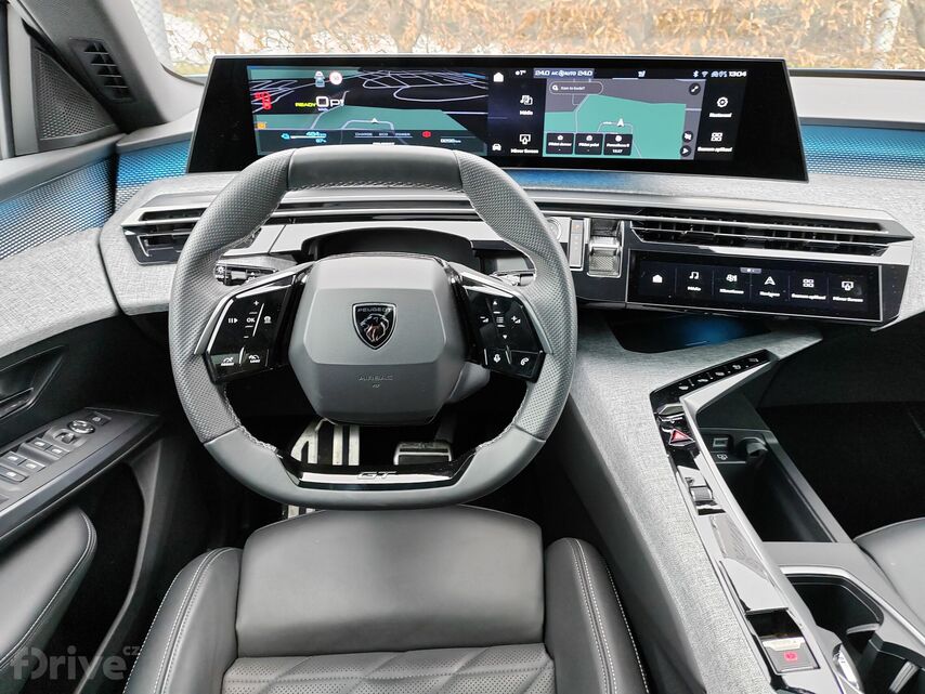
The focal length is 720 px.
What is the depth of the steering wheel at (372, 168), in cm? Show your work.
Edge pixels: (167, 329), (578, 329)
Physical size ≈ 36.4 cm
Size in the image = 578 - 167 = 411 px
Distance from the camera = focal length × physical size / size in the image = 720 × 36.4 / 411 = 63.8 cm
